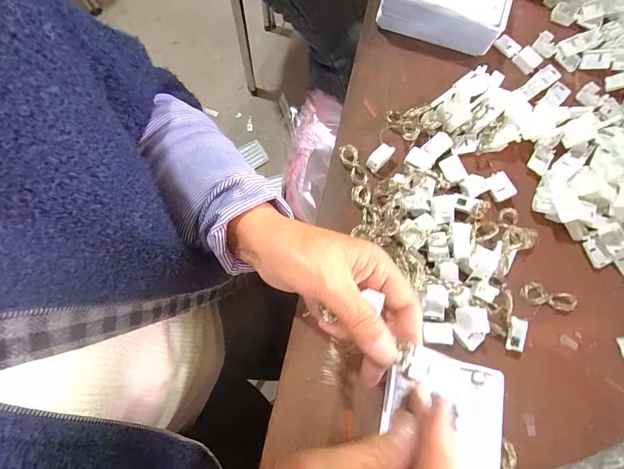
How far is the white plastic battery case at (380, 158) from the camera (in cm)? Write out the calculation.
Edges: (369, 170), (393, 146)
Real size ~ 3.5 cm
Apparent size = sqrt((393 - 369)**2 + (170 - 146)**2) = 34 px
Focal length ~ 320 px
Depth = focal length * real size / apparent size = 320 * 3.5 / 34 = 32.9 cm
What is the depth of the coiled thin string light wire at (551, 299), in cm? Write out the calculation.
Edges: (520, 289), (575, 307)
Real size ~ 5.7 cm
Apparent size = sqrt((575 - 520)**2 + (307 - 289)**2) = 58 px
Depth = focal length * real size / apparent size = 320 * 5.7 / 58 = 31.4 cm
